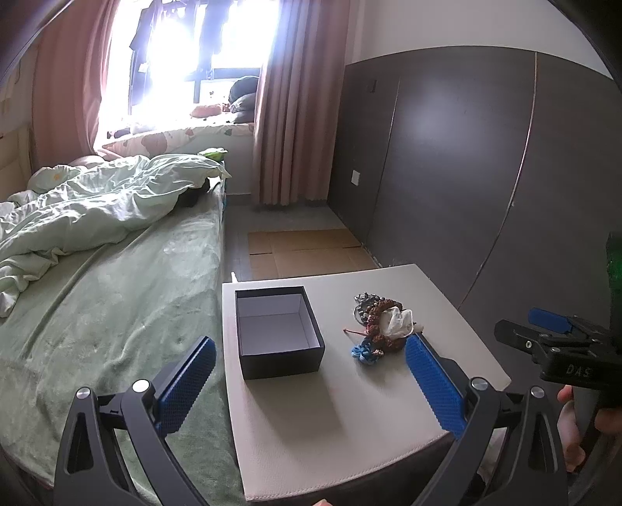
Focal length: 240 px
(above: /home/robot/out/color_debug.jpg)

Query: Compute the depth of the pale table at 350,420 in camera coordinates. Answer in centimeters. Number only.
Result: 25.0
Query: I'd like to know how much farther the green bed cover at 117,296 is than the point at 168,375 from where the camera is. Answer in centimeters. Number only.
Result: 27.9
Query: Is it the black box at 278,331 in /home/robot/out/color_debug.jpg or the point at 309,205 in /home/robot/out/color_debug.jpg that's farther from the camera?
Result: point at 309,205 in /home/robot/out/color_debug.jpg
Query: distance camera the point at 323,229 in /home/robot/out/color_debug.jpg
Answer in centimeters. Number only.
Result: 162.0
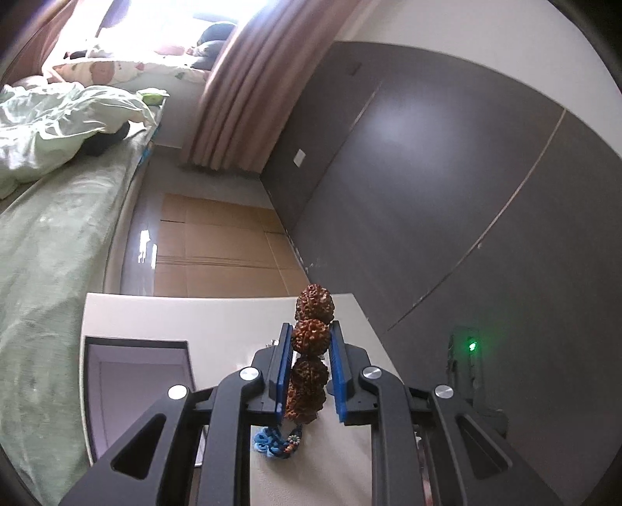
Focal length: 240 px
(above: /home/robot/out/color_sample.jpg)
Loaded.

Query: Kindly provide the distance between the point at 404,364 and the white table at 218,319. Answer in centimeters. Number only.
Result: 66.4
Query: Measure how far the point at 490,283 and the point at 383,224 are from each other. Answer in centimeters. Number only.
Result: 43.0
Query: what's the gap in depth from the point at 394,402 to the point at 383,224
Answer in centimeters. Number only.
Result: 75.7
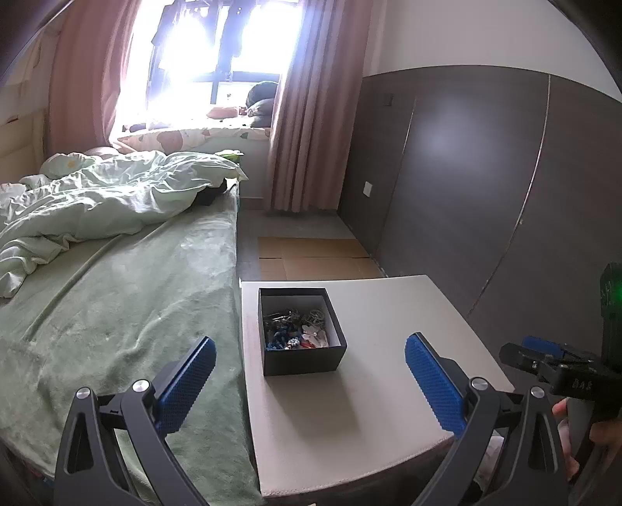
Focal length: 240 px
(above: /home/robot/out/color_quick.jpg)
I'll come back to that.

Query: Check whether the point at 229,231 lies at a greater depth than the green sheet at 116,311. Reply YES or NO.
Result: YES
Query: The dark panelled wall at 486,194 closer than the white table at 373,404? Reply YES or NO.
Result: NO
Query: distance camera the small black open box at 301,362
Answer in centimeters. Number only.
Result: 28.6
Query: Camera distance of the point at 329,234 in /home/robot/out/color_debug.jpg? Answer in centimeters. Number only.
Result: 158.3
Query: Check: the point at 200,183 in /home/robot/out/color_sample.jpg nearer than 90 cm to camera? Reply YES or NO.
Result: NO
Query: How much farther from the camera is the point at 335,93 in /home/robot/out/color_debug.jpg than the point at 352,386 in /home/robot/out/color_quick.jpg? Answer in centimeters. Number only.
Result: 109.5
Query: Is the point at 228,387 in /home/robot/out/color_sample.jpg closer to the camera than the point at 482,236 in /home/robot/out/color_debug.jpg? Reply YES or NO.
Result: YES
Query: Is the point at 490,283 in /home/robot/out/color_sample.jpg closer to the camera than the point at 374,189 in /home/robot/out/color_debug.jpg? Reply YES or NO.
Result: YES
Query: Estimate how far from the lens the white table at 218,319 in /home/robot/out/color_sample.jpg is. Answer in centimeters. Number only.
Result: 28.8
